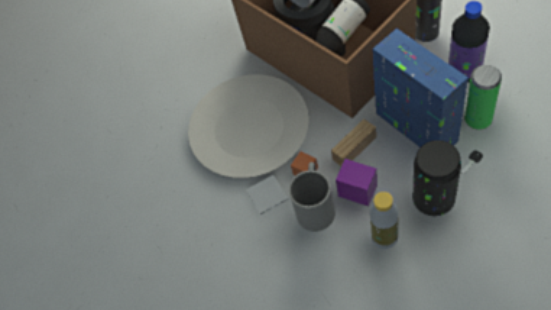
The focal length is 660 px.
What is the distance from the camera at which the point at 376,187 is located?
1232mm

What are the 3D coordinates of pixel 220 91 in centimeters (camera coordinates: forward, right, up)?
(139.4, -11.4, 13.0)

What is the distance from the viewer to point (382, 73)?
118.4cm

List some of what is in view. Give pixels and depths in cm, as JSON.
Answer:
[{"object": "block", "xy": [355, 142], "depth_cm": 124.8}, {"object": "bottle", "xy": [343, 22], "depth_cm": 128.3}, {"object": "jar", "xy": [436, 177], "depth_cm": 106.5}]

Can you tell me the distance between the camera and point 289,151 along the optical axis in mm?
1290

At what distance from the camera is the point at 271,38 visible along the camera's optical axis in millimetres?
1329

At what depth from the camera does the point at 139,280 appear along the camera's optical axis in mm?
1215

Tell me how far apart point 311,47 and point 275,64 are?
0.187 m

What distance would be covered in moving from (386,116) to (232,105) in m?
0.322

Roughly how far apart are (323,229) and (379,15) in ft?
1.527

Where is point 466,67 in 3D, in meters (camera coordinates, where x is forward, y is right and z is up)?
(1.281, 0.368, 0.168)

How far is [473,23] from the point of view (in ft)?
3.954

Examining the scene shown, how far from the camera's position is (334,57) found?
119.3 centimetres

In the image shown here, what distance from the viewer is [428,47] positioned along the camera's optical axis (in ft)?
4.537

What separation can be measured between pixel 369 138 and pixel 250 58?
341 mm
